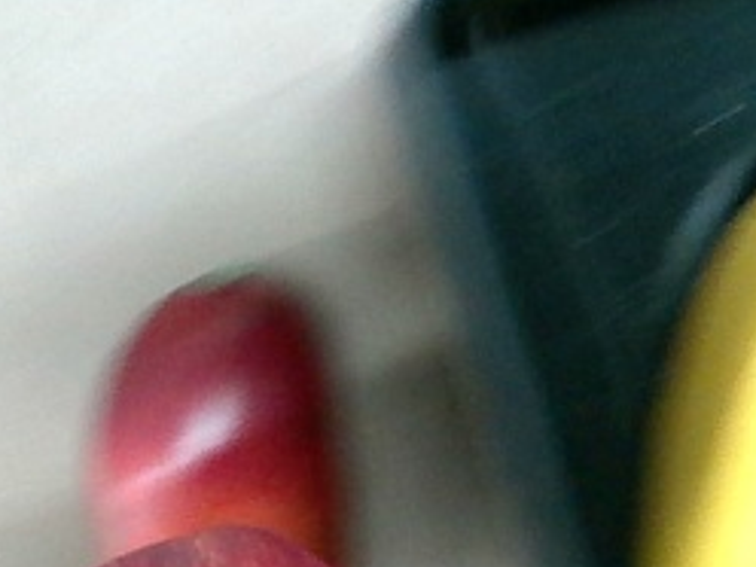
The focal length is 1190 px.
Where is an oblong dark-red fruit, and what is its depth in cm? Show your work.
Location: (214, 425)
Opposite edges: (99, 422), (333, 422)
Span in pixels = 333 − 99 = 234 px
Real span ≈ 5.8 cm
Distance = focal length × real span ÷ span in pixels = 1190 × 5.8 ÷ 234 = 29.5 cm
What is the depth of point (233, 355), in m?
0.280
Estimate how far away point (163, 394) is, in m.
0.280
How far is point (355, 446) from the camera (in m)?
0.337
